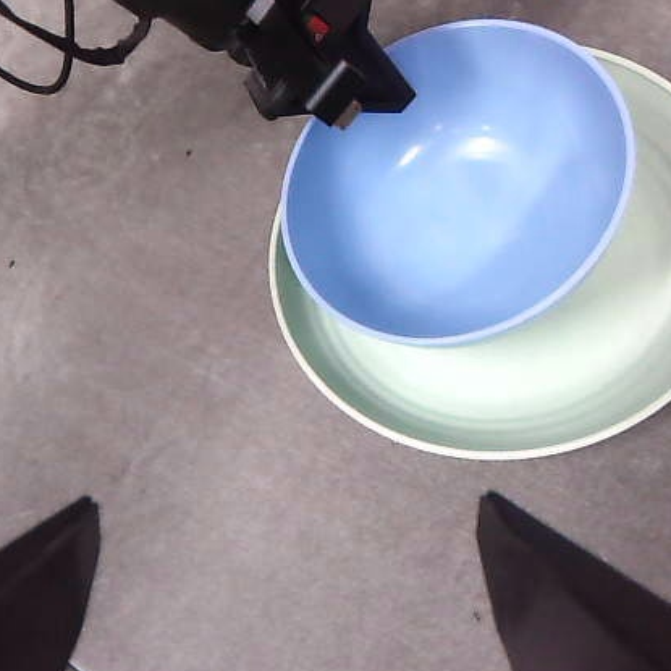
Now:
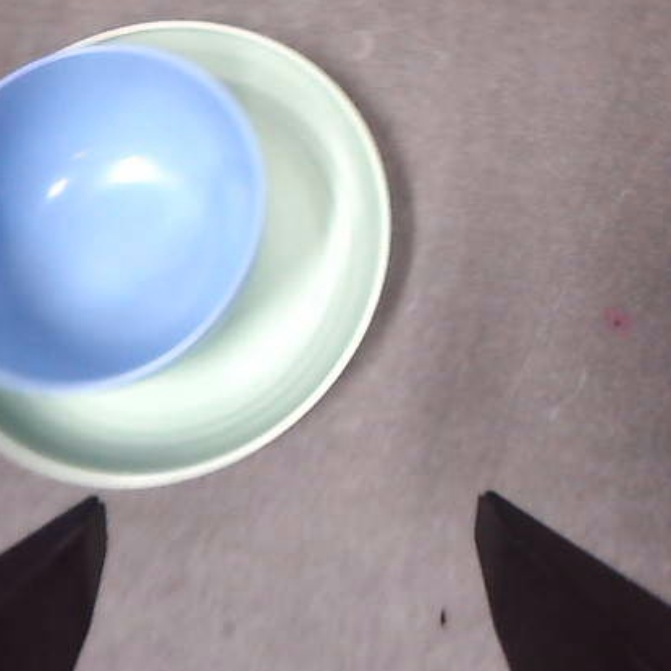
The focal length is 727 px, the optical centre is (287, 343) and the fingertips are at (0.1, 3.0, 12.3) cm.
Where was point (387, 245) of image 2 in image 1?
out of view
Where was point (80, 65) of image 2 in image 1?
[468, 35]
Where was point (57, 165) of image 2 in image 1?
[417, 131]
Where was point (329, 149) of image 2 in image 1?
out of view
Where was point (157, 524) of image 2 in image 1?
[430, 498]
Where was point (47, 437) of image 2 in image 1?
[338, 373]
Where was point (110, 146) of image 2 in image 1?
[474, 119]
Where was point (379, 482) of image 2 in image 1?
[668, 529]
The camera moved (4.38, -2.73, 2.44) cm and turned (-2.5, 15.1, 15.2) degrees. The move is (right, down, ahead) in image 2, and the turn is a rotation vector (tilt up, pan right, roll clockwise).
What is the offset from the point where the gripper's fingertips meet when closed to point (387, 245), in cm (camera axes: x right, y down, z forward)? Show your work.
Match in image 1: out of view, so can't triangulate
Estimated depth ~ 28.7 cm
Right of the camera = (x - centre x) * depth / focal length = (387 - 287) * 28.7 / 727 = 3.9 cm
Down from the camera = (y - centre y) * depth / focal length = (245 - 343) * 28.7 / 727 = -3.9 cm
Offset = (right, down, depth) - fingertips = (3.9, -3.9, 28.7) - (0.1, 3.0, 12.3) = (3.8, -6.9, 16.4) cm
Between the fingers? no
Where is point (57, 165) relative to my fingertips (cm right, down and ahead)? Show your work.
Match in image 1: (417, 131)
Lens distortion: small
Without the rotation = (417, 131) rotated by (2.5, -15.1, -15.2) degrees = (161, 95)
Shift in x = 161 - 57 = 104 px
Pixels from centre = 161 - 287 = -126 px
Depth = (focal length * move right - pixels from centre * move ahead) / shift = (727 * 4.38 - (-126) * 2.44) / 104 = (3184.26 - (-307.44)) / 104 = 3491.7 / 104 = 33.6 cm
Right of the camera = (x - centre x) * depth / focal length = (57 - 287) * 33.6 / 727 = -10.6 cm
Down from the camera = (y - centre y) * depth / focal length = (165 - 343) * 33.6 / 727 = -8.2 cm
Offset = (right, down, depth) - fingertips = (-10.6, -8.2, 33.6) - (0.1, 3.0, 12.3) = (-10.7, -11.2, 21.3) cm
Between the fingers? no
